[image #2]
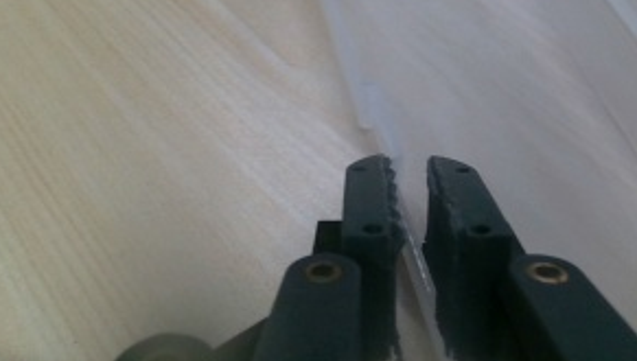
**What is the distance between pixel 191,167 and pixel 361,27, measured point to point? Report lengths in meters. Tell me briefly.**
Going straight from pixel 191,167 to pixel 361,27 covers 0.067 m.

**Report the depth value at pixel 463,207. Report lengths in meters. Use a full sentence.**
Seen from the camera, pixel 463,207 lies at a depth of 0.078 m.

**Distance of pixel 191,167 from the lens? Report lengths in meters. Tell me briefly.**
Pixel 191,167 lies at roughly 0.129 m from the camera.

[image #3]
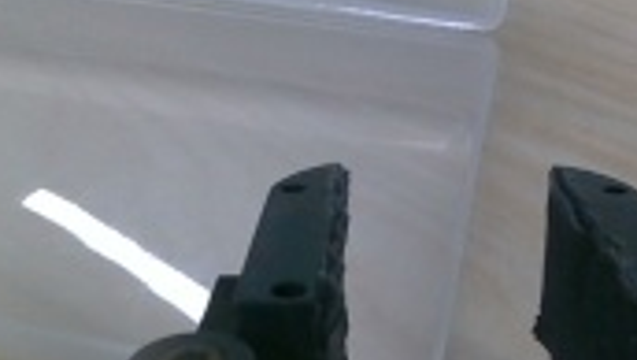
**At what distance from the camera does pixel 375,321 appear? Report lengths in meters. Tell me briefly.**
Pixel 375,321 is at a depth of 0.138 m.

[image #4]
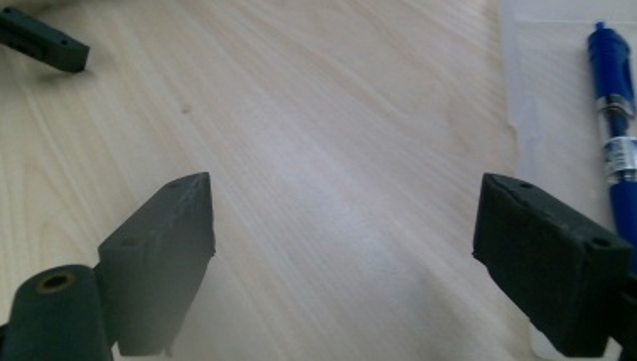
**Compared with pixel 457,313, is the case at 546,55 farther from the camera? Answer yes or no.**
yes

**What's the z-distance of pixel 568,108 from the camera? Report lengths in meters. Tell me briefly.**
Pixel 568,108 sits 0.167 m from the camera.

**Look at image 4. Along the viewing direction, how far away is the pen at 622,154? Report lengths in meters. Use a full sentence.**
The z-distance from the camera to the pen at 622,154 is 0.140 m.

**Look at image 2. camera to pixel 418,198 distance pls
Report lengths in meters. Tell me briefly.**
Pixel 418,198 lies at roughly 0.099 m from the camera.

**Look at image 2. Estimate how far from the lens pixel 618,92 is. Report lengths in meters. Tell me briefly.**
The range from the camera to pixel 618,92 is 0.127 m.

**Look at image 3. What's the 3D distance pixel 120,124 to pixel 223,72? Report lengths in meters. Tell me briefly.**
Between pixel 120,124 and pixel 223,72, the distance is 0.024 m.

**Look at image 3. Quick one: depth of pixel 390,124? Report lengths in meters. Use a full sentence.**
Seen from the camera, pixel 390,124 lies at a depth of 0.162 m.

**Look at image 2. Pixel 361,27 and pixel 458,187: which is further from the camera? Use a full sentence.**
Comparing pixel 458,187 and pixel 361,27, the more distant object is pixel 361,27.

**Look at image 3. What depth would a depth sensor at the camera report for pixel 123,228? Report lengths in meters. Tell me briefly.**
The camera depth at pixel 123,228 is 0.154 m.

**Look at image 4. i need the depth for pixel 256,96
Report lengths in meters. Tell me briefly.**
In camera coordinates, pixel 256,96 has a depth of 0.189 m.

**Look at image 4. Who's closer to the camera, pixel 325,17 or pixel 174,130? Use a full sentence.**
Of pixel 325,17 and pixel 174,130, the lower depth value goes to pixel 174,130.

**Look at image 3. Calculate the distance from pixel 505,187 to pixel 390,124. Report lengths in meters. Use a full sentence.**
Taking depth into account, pixel 505,187 and pixel 390,124 are 0.027 m apart.

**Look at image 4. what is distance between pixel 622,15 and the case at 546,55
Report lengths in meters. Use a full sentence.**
The vector from pixel 622,15 to the case at 546,55 has a length of 0.052 m.

